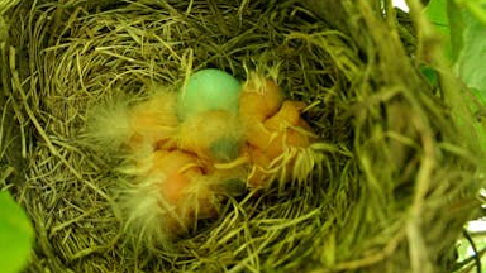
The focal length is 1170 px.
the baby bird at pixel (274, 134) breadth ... 2.2cm
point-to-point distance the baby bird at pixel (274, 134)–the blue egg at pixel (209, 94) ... 2.6cm
